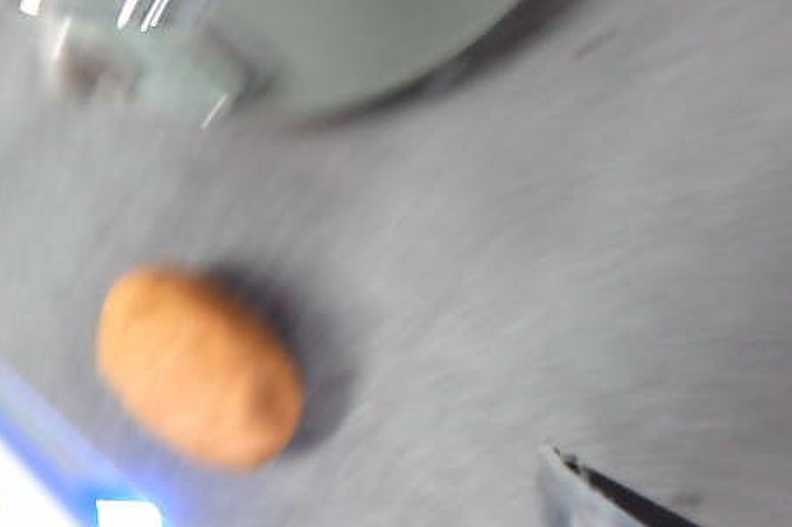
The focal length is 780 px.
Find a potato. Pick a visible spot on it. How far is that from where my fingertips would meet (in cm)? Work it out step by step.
Where the fingertips would meet: at (280, 463), depth ≈ 13.4 cm
Potato: at (194, 365), depth ≈ 28.5 cm
Forward = object depth − fingertip depth = 28.5 − 13.4 = 15.1 cm
Right of the fingertips ≈ -3.1 cm
Down from the fingertips ≈ -0.6 cm
Distance = √(forward² + right² + down²) = √(15.1² + (-3.1)² + (-0.6)²) = 15.4 cm
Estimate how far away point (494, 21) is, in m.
0.28
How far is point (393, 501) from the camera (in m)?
0.29
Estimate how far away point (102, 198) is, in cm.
37.1
